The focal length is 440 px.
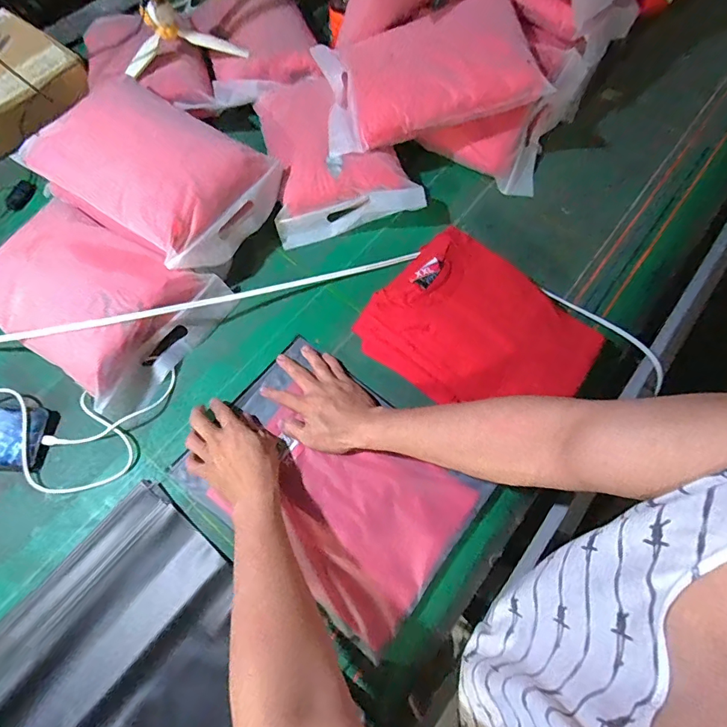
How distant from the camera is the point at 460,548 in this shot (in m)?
0.538

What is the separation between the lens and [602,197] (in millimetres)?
790

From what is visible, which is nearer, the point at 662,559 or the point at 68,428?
the point at 662,559

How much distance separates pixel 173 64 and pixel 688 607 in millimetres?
967

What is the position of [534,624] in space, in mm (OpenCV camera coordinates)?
(148, 227, 383)

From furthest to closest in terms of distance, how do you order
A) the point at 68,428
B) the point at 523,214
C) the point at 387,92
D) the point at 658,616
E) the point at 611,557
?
the point at 523,214 > the point at 387,92 > the point at 68,428 > the point at 611,557 > the point at 658,616

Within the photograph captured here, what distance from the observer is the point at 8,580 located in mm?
521

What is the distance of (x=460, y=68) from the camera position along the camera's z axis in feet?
2.173

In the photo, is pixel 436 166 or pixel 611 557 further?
pixel 436 166

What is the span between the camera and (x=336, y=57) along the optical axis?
0.740 metres

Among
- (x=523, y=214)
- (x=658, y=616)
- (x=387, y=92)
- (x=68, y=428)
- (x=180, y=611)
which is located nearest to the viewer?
(x=658, y=616)

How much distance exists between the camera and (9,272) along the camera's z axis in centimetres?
58.6

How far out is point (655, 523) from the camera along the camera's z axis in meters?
0.292

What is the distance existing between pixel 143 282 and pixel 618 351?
0.682 m

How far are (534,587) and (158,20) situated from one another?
963mm

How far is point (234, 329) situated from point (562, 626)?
523 mm

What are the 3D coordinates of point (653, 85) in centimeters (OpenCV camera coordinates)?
(61.5, -59.0, 93.4)

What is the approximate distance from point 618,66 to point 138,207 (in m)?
0.915

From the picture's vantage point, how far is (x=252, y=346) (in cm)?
64.2

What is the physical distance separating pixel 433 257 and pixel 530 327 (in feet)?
0.536

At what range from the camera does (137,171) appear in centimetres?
57.7

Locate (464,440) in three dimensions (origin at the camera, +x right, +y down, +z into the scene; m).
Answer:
(0.103, 0.078, 0.446)

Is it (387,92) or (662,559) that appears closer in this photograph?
(662,559)
